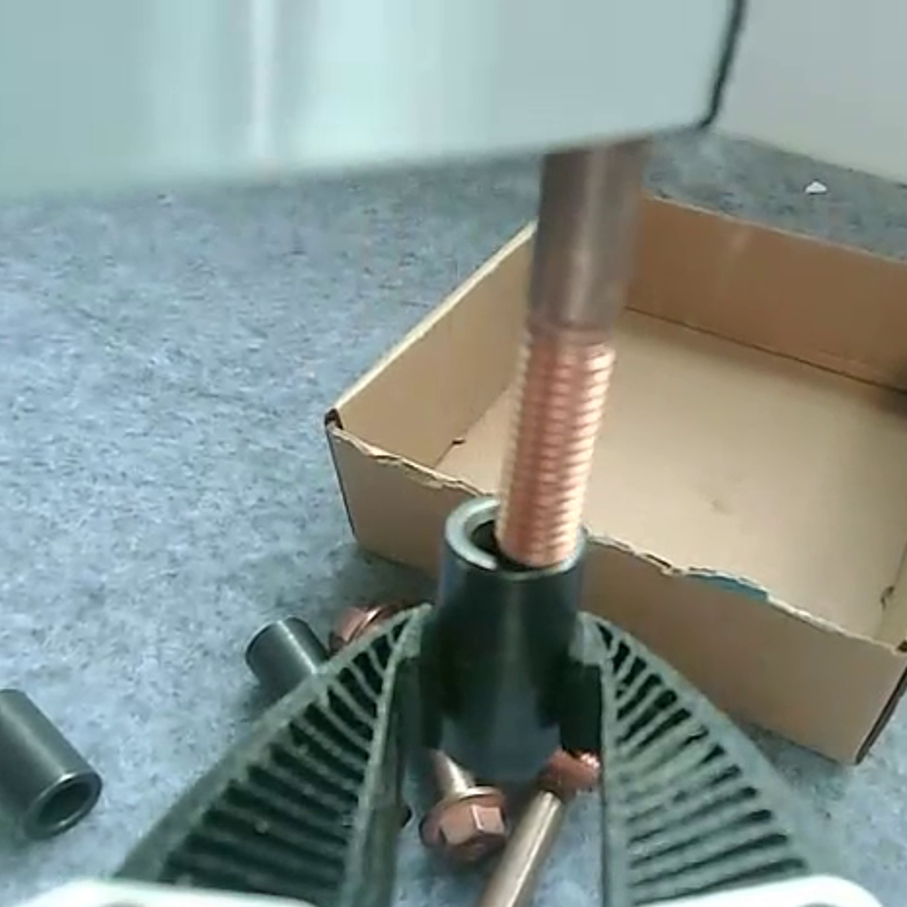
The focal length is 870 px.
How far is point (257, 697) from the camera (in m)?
0.23
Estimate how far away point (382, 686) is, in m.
0.11
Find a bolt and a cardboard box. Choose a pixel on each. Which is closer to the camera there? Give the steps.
Bolt: pixel (466, 826), depth ≈ 19.1 cm
Cardboard box: pixel (804, 388), depth ≈ 31.9 cm
Comparison: 19.1 < 31.9
Closer: bolt
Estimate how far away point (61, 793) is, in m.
0.20
